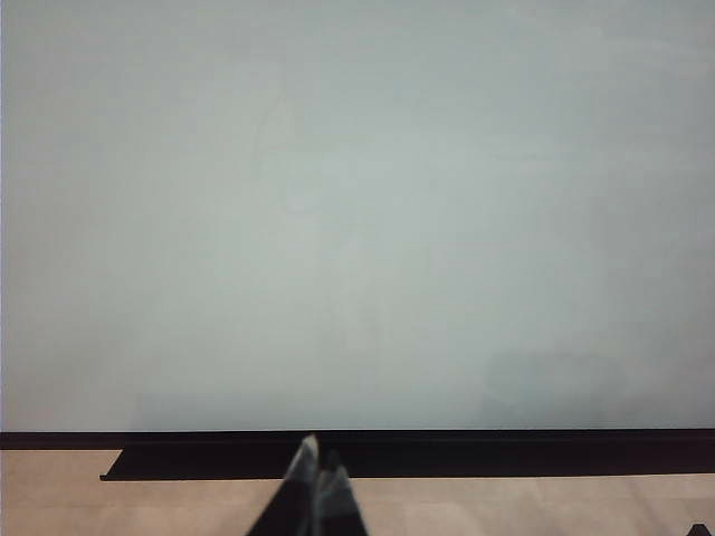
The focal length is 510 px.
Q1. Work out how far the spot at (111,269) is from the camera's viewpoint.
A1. 0.499 m

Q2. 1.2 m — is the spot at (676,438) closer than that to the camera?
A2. Yep

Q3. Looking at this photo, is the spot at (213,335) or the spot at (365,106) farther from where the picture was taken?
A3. The spot at (213,335)

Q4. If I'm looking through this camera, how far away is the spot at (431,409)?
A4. 0.580 m

